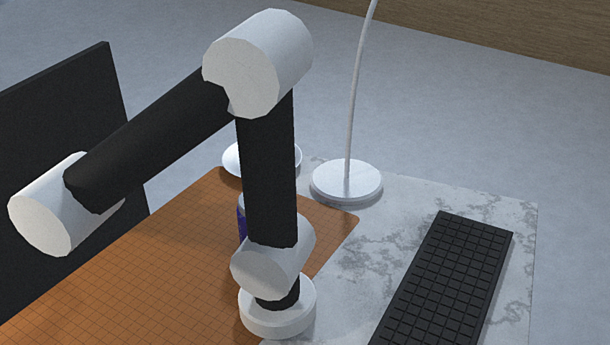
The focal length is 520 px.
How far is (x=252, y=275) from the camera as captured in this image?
673 mm

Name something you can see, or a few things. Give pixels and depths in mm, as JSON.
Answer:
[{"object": "keyboard", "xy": [446, 285], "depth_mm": 785}]

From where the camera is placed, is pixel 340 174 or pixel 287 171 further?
pixel 340 174

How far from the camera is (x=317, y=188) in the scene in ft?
3.243

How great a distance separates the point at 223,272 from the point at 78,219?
307 mm

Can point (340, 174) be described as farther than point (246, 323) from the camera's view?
Yes

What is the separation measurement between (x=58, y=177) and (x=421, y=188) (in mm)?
663

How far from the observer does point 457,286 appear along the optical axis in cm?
78.0

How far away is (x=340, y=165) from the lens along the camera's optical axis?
1050 mm

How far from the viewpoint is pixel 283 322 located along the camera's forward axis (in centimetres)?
70.8

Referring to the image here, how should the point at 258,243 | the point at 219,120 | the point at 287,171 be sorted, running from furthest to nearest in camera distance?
1. the point at 258,243
2. the point at 287,171
3. the point at 219,120

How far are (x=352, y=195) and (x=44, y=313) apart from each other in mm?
542

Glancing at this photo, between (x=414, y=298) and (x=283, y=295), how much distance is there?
0.695 ft

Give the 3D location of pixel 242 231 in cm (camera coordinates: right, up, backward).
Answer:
(-10.0, -9.4, -83.3)

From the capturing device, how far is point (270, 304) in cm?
71.6

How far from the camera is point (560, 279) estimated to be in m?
2.050

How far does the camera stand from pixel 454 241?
2.828ft

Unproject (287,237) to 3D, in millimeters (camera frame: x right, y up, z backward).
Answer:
(-22, -82, -655)
